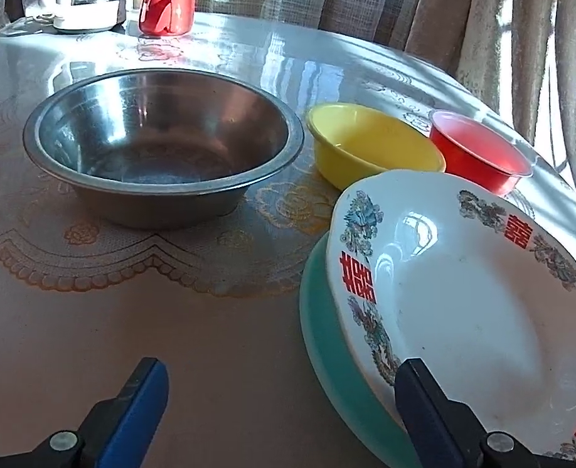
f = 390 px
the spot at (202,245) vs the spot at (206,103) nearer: spot at (202,245)
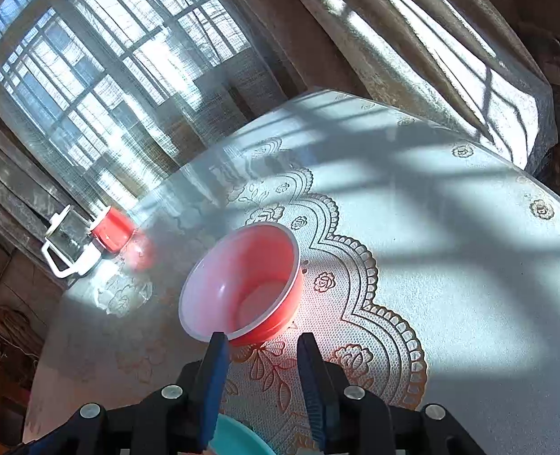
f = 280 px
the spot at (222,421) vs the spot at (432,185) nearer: spot at (222,421)
